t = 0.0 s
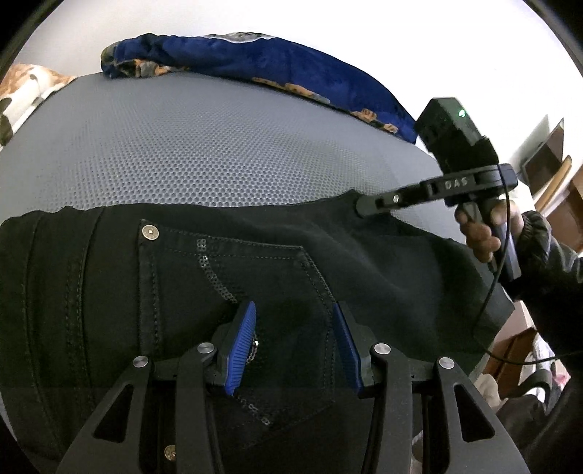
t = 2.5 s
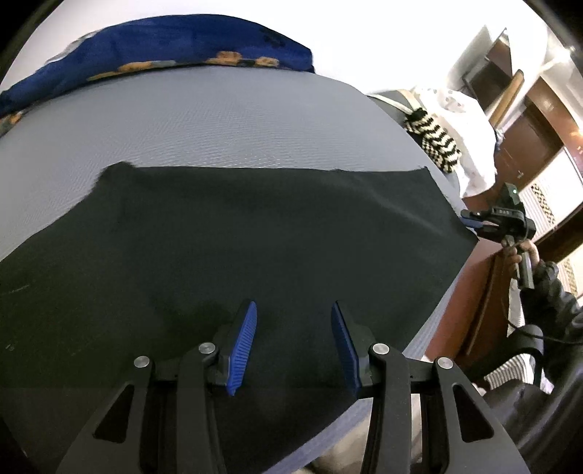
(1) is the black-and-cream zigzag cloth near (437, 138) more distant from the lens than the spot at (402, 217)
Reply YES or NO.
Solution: YES.
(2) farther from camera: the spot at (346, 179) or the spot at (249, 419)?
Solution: The spot at (346, 179).
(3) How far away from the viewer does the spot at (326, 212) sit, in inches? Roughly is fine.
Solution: 8 inches.
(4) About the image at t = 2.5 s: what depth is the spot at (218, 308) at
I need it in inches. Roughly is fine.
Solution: 5 inches.
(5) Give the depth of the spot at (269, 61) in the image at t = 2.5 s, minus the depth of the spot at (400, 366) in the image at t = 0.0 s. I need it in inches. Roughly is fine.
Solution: 12 inches.
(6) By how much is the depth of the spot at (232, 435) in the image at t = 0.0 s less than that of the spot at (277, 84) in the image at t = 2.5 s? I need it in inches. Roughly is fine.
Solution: 11 inches.
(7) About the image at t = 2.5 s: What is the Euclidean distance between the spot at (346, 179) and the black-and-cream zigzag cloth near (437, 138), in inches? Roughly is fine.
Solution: 28 inches.
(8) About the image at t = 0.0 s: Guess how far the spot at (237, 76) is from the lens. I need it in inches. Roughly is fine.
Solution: 13 inches.
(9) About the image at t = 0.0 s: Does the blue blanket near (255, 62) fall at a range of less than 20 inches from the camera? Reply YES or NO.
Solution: YES.
